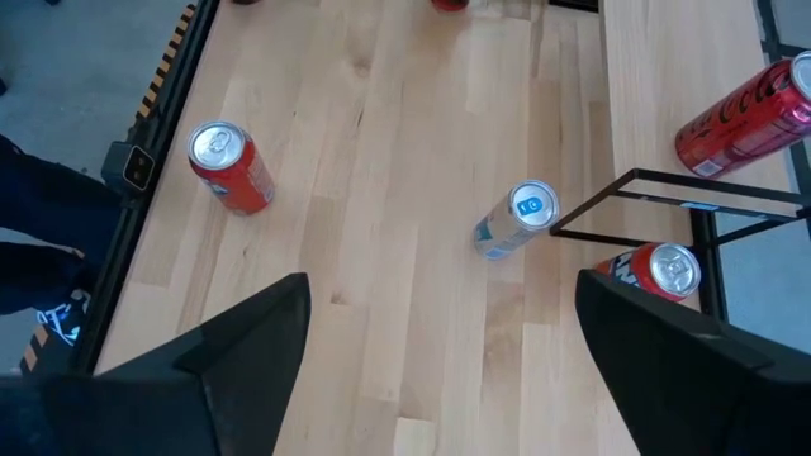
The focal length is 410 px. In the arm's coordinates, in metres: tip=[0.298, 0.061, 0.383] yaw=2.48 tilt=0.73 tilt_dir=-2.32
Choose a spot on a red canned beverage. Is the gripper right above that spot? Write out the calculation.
Red canned beverage: pixel (753, 124)
Going straight down, the gripper lands at: (387, 366)
Offset right in the picture: about 0.300 m
Offset up in the picture: about 0.185 m
Picture right, in the arm's axes = (cos(yaw), sin(yaw)) = (cos(2.48), sin(2.48)) = (-0.789, 0.614)
Picture up, in the arm's axes = (-sin(yaw), cos(yaw)) = (-0.614, -0.789)
Move = offset right * picture right + offset up * picture up = 0.300 * (-0.789, 0.614) + 0.185 * (-0.614, -0.789) = (-0.350, 0.038) m
Target = tip + move = (0.298, 0.061) + (-0.350, 0.038) = (-0.052, 0.099) m
Length of the move = sqrt((-0.350)^2 + 0.038^2) = 0.352 m
Lined up (within 0.02 m)? 0.352 >= 0.02, so no
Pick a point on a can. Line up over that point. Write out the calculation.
Can: pixel (657, 267)
Going straight down, the gripper lands at: (387, 366)
Offset right in the picture: about 0.267 m
Offset up in the picture: about 0.090 m
Picture right, in the arm's axes = (cos(yaw), sin(yaw)) = (cos(2.48), sin(2.48)) = (-0.789, 0.614)
Picture up, in the arm's axes = (-sin(yaw), cos(yaw)) = (-0.614, -0.789)
Move = offset right * picture right + offset up * picture up = 0.267 * (-0.789, 0.614) + 0.090 * (-0.614, -0.789) = (-0.266, 0.093) m
Target = tip + move = (0.298, 0.061) + (-0.266, 0.093) = (0.032, 0.154) m
Length of the move = sqrt((-0.266)^2 + 0.093^2) = 0.282 m
Lined up before the move (within 0.02 m)? 0.282 >= 0.02, so no
